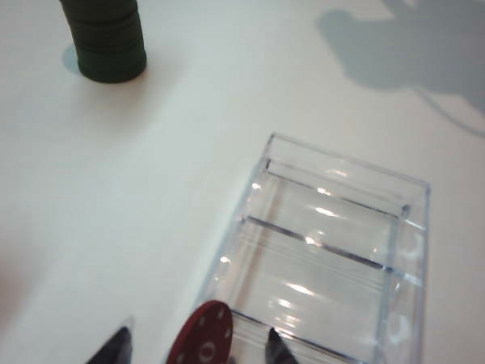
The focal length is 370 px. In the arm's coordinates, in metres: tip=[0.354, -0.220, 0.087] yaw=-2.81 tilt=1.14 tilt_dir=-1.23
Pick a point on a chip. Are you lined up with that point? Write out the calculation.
Chip: pixel (202, 353)
Spot straight below the gripper: (202, 359)
Gap right in the picture ≈ 0.000 m
Gap up in the picture ≈ 0.002 m
Picture right, in the arm's axes = (cos(yaw), sin(yaw)) = (cos(-2.81), sin(-2.81)) = (-0.946, -0.326)
Picture up, in the arm's axes = (-sin(yaw), cos(yaw)) = (0.326, -0.946)
Move = gap right * picture right + gap up * picture up = 0.000 * (-0.946, -0.326) + 0.002 * (0.326, -0.946) = (0.001, -0.002) m
Goal = tip + move = (0.354, -0.220) + (0.001, -0.002) = (0.355, -0.222) m
Distance to move = sqrt(0.001^2 + (-0.002)^2) = 0.002 m
Lined up (within 0.02 m)? 0.002 < 0.02, so yes
